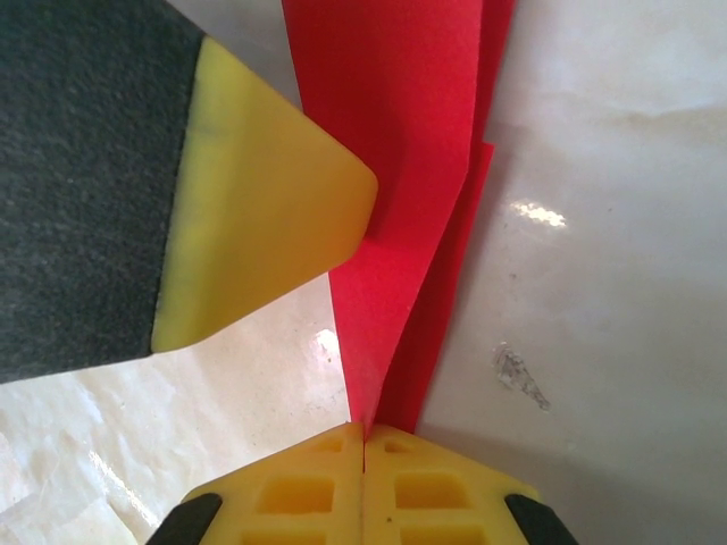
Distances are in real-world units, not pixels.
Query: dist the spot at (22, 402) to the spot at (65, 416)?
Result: Somewhere around 3.3 cm.
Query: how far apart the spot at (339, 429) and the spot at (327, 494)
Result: About 1.6 cm apart.
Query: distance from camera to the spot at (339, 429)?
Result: The camera is 8.6 cm from the spot at (339, 429).
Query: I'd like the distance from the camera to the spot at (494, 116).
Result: Depth: 7.7 cm.
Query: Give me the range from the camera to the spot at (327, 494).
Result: 7.1 cm or so.
